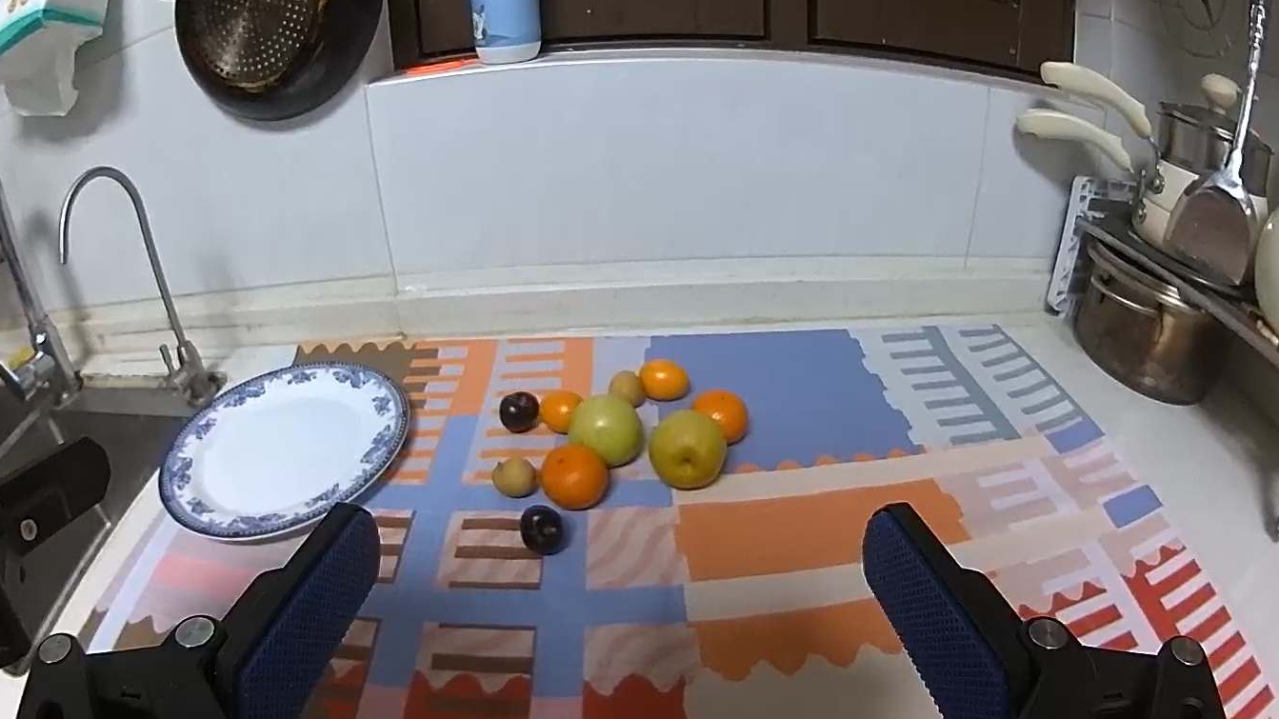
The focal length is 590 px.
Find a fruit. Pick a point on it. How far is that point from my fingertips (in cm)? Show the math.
Where the fingertips would meet: pixel (626, 493), depth ≈ 12.9 cm
Fruit: pixel (689, 448), depth ≈ 34.8 cm
Ahead = object depth - fingertip depth = 34.8 - 12.9 = 21.9 cm
Right of the fingertips ≈ 4.0 cm
Down from the fingertips ≈ 3.4 cm
Total distance = √(ahead² + right² + down²) = √(21.9² + 4.0² + 3.4²) = 22.5 cm
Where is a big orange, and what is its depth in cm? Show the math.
Position in the image: (573, 477)
Edges: (544, 459), (603, 494)
Apparent size = √((603 - 544)² + (494 - 459)²) = 69 px
Real size ≈ 4.2 cm
Distance from the camera = focal length × real size / apparent size = 590 × 4.2 / 69 = 35.9 cm
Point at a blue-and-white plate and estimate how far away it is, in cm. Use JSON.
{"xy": [292, 443], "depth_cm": 40.8}
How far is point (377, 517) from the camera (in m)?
0.345
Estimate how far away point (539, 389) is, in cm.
47.4
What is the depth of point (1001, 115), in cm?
47.3
